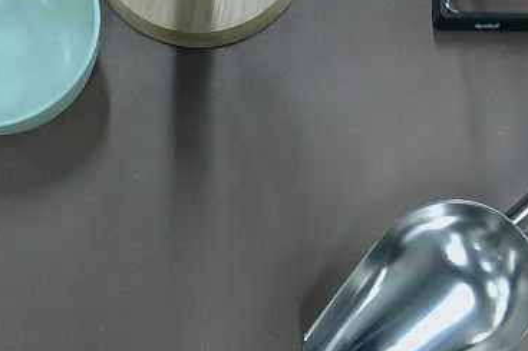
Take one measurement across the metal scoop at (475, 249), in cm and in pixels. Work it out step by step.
Real size: about 8.9 cm
Edge pixels: (445, 200), (526, 331)
Size in the image = sqrt((526 - 445)^2 + (331 - 200)^2) = 154 px
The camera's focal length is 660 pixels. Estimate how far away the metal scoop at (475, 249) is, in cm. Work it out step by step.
Depth = focal length * real size / size in the image = 660 * 8.9 / 154 = 38.1 cm
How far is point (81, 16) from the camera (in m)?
0.421
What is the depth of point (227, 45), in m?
0.455
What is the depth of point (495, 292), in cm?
39.5
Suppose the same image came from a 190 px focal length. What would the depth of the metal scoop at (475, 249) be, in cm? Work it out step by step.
Depth = focal length * real size / size in the image = 190 * 8.9 / 154 = 11.0 cm
